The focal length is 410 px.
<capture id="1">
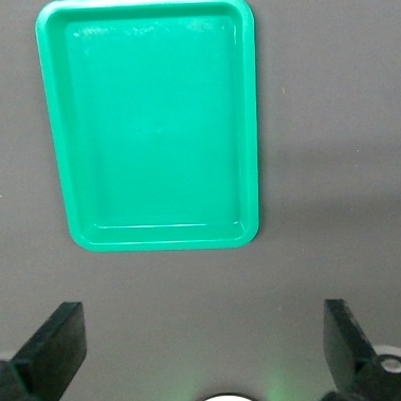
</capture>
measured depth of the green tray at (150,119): 54.8 centimetres
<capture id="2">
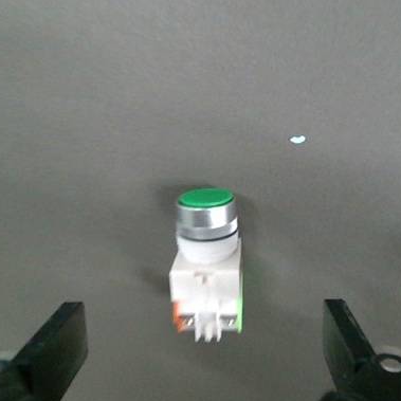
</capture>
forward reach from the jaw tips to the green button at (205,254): 1.7 centimetres
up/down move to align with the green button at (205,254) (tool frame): 2.5 centimetres up
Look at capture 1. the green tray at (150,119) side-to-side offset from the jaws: 9.9 centimetres to the left
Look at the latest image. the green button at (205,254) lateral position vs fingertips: 0.1 centimetres to the left
